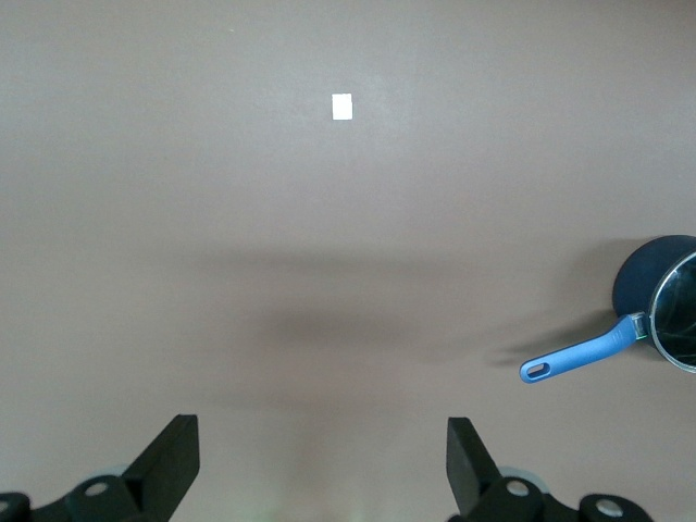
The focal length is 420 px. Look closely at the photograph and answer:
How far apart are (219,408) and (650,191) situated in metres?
0.677

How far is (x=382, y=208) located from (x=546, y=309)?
0.276 metres

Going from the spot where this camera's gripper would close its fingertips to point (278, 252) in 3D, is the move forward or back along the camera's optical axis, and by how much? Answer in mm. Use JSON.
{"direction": "forward", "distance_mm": 405}

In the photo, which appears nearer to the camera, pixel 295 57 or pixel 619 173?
pixel 295 57

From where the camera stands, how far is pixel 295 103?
52.9 centimetres

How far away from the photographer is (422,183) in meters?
0.554

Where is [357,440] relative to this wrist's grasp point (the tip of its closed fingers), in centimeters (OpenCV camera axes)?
(1.9, 20.4, 47.4)

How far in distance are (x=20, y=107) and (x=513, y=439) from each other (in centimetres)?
82.0

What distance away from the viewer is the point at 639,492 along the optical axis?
665mm

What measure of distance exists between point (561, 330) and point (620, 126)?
28.4cm

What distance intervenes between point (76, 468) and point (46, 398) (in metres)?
0.121

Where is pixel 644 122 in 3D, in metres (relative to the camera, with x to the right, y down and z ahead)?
(0.379, -0.186, 0.541)

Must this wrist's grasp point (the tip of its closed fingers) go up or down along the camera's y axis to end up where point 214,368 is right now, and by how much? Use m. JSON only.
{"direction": "down", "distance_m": 0.086}

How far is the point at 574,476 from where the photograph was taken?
0.658 metres

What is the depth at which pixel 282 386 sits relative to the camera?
0.616m

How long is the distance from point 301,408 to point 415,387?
0.563 ft

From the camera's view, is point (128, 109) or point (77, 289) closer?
point (128, 109)

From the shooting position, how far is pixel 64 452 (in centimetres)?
63.5

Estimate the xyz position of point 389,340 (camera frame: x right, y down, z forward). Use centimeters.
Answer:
(5.5, 10.7, 60.3)

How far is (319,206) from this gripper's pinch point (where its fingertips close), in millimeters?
417

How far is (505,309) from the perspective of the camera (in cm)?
59.5

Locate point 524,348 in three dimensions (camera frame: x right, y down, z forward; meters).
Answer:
(0.251, 0.120, 0.609)

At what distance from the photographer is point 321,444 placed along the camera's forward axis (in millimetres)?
638

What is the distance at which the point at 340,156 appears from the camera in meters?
0.544
